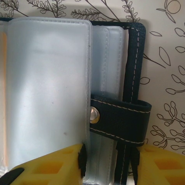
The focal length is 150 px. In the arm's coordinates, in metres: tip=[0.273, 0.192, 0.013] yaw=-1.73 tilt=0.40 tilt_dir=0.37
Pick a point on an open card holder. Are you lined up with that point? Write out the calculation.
Open card holder: at (135, 77)
Where the gripper would land: (109, 149)
Error right in the picture ≈ 0.016 m
Error up in the picture ≈ 0.044 m
Picture right, in the arm's axes = (cos(yaw), sin(yaw)) = (cos(-1.73), sin(-1.73)) = (-0.159, -0.987)
Picture up, in the arm's axes = (-sin(yaw), cos(yaw)) = (0.987, -0.159)
Move = error right * picture right + error up * picture up = 0.016 * (-0.159, -0.987) + 0.044 * (0.987, -0.159) = (0.041, -0.023) m
Goal = tip + move = (0.273, 0.192) + (0.041, -0.023) = (0.314, 0.169) m
Distance to move = sqrt(0.041^2 + (-0.023)^2) = 0.047 m
Lined up (within 0.02 m)? 0.047 >= 0.02, so no
